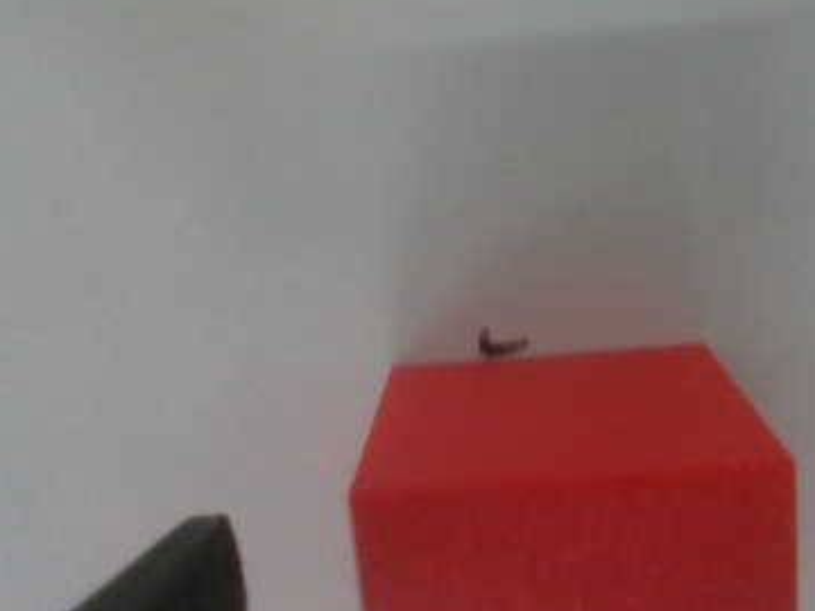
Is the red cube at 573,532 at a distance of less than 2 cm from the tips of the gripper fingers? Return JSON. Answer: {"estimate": true}
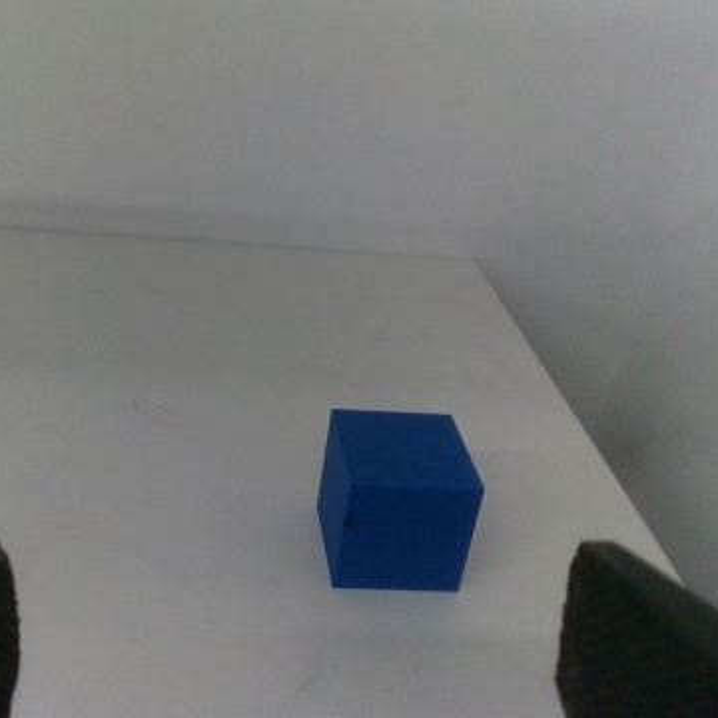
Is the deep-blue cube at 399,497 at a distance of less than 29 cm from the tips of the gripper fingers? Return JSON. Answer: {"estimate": true}
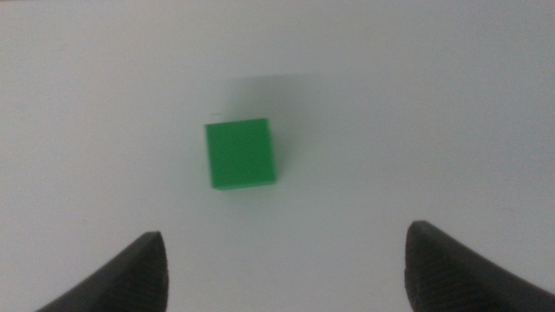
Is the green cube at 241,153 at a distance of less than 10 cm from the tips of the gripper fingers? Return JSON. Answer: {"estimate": false}
